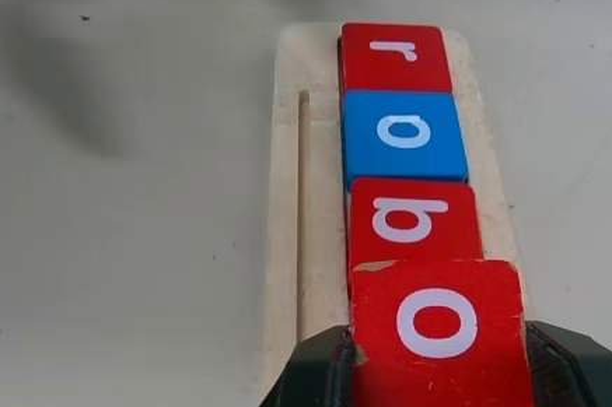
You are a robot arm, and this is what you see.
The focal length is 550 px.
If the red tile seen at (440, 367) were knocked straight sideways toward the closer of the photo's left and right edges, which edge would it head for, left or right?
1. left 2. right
2
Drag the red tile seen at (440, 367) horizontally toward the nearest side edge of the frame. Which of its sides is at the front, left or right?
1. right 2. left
1
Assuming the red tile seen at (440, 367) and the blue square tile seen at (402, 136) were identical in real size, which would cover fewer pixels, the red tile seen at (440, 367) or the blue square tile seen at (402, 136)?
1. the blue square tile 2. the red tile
1
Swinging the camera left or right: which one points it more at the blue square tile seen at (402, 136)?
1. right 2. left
1
